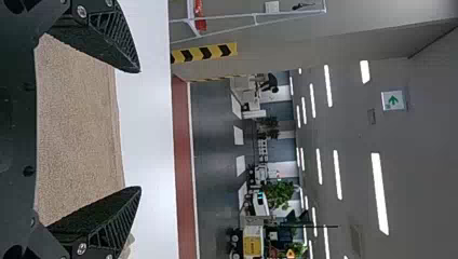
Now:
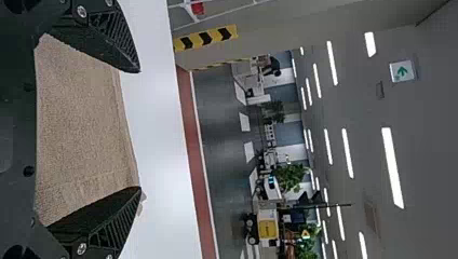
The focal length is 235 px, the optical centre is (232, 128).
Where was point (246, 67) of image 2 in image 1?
[244, 81]
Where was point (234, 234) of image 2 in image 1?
[219, 249]
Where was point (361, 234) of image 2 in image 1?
[346, 257]
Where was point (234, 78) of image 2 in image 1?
[232, 91]
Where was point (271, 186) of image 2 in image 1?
[260, 201]
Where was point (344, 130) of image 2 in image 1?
[335, 151]
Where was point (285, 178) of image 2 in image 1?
[274, 195]
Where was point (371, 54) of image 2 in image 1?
[365, 81]
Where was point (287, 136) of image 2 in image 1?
[280, 152]
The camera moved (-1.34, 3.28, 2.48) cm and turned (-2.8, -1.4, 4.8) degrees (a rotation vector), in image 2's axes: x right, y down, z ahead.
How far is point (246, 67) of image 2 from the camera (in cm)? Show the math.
In image 1: (244, 81)
Lens distortion: small
Without the rotation = (244, 81) rotated by (2.8, 1.4, -4.8) degrees = (245, 68)
Parallax in x = 245 − 246 = -1 px, too small to triangulate
Estimated depth ≈ 709.8 cm
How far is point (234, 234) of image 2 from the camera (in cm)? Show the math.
In image 1: (219, 249)
Lens distortion: small
Without the rotation = (219, 249) rotated by (2.8, 1.4, -4.8) degrees = (234, 235)
Parallax in y = 235 − 234 = 1 px, too small to triangulate
Estimated depth ≈ 415.2 cm
